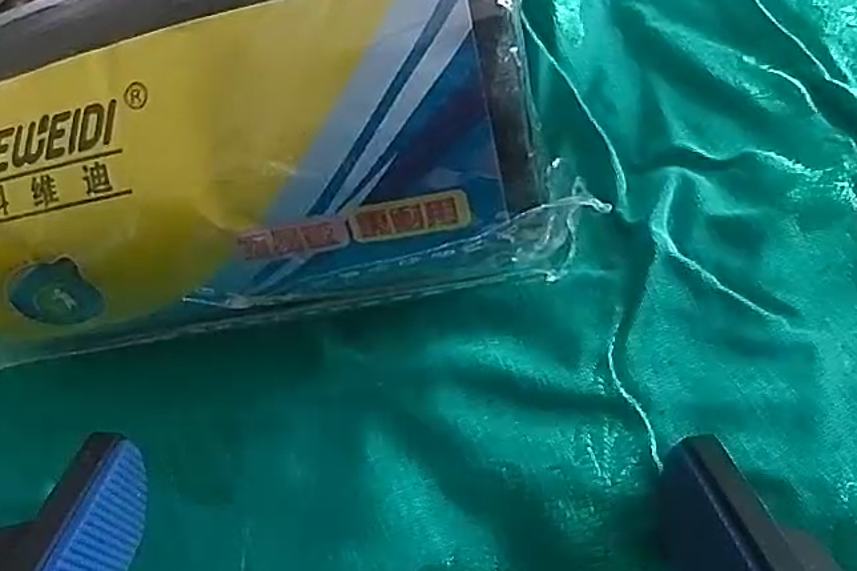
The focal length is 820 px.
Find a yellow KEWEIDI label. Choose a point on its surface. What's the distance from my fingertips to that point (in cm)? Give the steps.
Where the fingertips would meet: pixel (399, 456), depth ~ 12.9 cm
Yellow KEWEIDI label: pixel (96, 185), depth ~ 11.8 cm
Ahead = object depth - fingertip depth = 11.8 - 12.9 = -1.1 cm
Right of the fingertips ~ -4.6 cm
Down from the fingertips ~ -4.3 cm
Total distance = sqrt(ahead**2 + right**2 + down**2) = sqrt((-1.1)**2 + (-4.6)**2 + (-4.3)**2) = 6.4 cm
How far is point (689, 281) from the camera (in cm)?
13.2
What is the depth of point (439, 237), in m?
0.12
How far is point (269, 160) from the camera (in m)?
0.11
